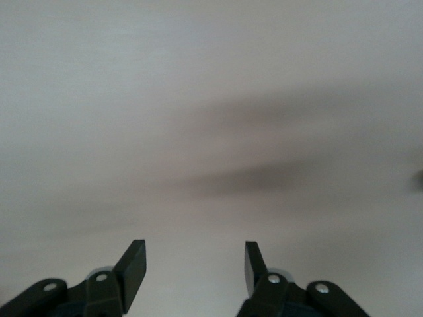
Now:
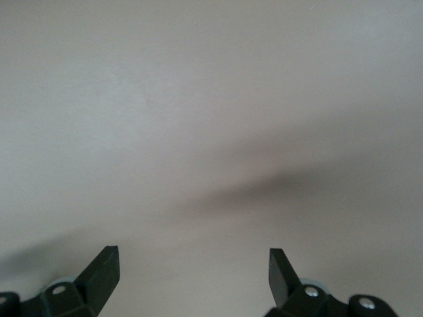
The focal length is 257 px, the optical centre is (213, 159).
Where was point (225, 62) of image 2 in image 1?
[195, 13]
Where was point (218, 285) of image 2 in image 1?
[158, 279]
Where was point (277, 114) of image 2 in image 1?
[254, 95]
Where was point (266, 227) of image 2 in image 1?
[220, 225]
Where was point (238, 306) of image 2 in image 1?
[179, 301]
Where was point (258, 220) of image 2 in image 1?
[212, 216]
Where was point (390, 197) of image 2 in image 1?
[365, 210]
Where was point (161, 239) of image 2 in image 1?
[95, 224]
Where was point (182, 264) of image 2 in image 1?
[119, 253]
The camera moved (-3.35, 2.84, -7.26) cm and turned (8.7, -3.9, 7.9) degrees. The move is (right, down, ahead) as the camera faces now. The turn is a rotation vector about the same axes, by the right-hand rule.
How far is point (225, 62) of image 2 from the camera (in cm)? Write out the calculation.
Same point in image 1: (195, 13)
Lens distortion: small
Without the rotation = (195, 13) rotated by (-8.7, 3.9, -7.9) degrees = (197, 64)
Parallax in x = 197 - 225 = -28 px
Pixels from centre = 197 - 213 = -16 px
Depth = (focal length * move right - pixels from centre * move ahead) / parallax = (257 * (-3.35) - (-16) * (-7.26)) / (-28) = (-860.95 - 116.16) / (-28) = -977.11 / (-28) = 34.9 cm
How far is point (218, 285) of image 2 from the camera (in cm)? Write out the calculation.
Same point in image 1: (158, 279)
Lens distortion: small
Without the rotation = (158, 279) rotated by (-8.7, 3.9, -7.9) degrees = (193, 335)
Parallax in y = 335 - 285 = 50 px
Pixels from centre = 335 - 159 = 176 px
Depth = (focal length * move down - pixels from centre * move ahead) / parallax = (257 * 2.84 - 176 * (-7.26)) / 50 = (729.88 - (-1277.76)) / 50 = 2007.64 / 50 = 40.2 cm
